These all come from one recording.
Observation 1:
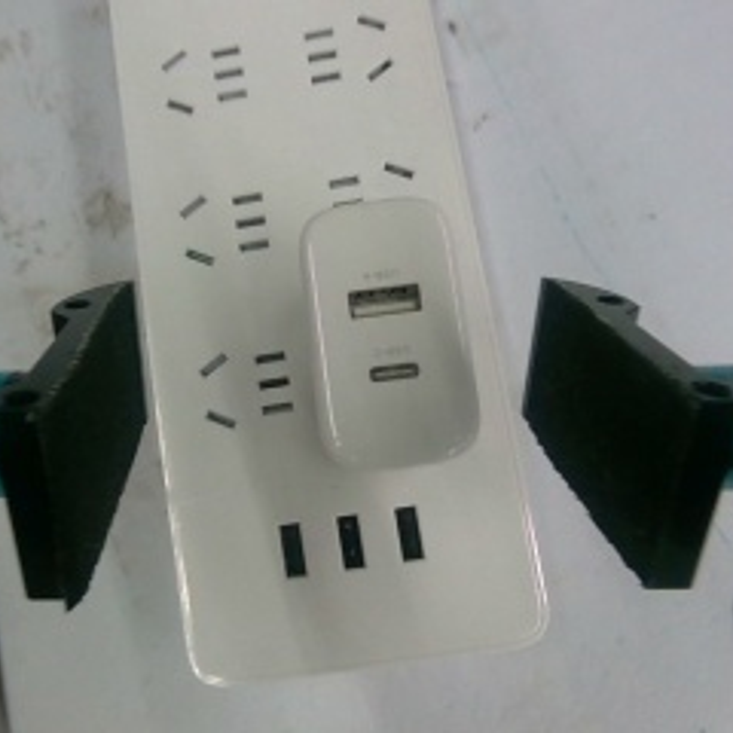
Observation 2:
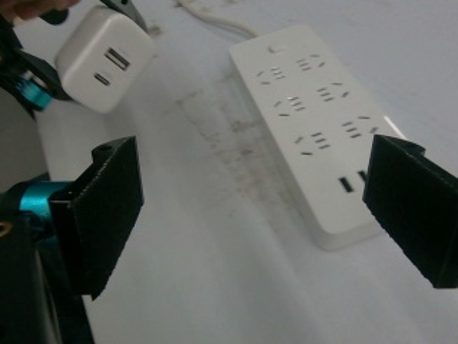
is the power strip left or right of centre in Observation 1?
left
